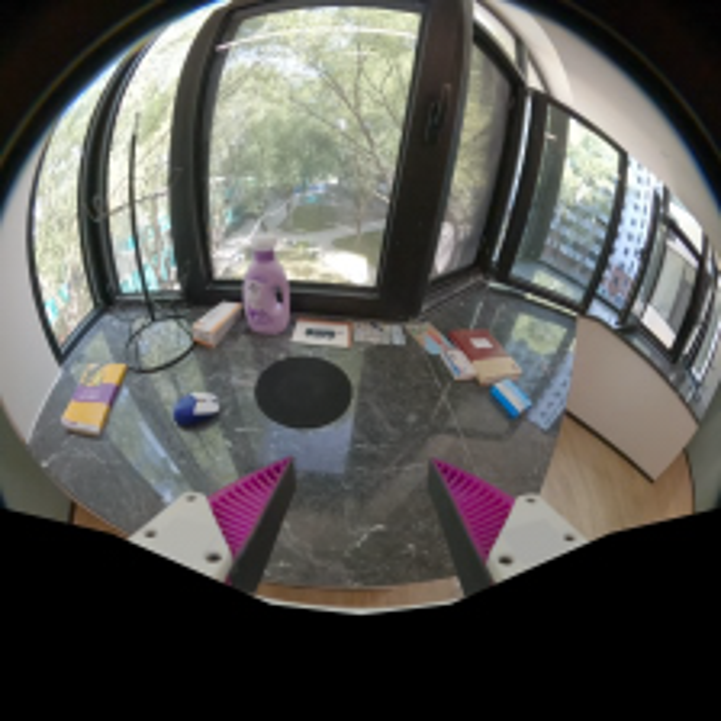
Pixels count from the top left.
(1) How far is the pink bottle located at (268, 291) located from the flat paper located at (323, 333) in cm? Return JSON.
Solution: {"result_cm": 19.7}
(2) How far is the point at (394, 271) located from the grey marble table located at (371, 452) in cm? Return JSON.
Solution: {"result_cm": 49.6}
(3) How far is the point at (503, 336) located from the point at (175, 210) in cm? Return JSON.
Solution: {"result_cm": 114.0}
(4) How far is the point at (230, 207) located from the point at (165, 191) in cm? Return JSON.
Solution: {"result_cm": 23.8}
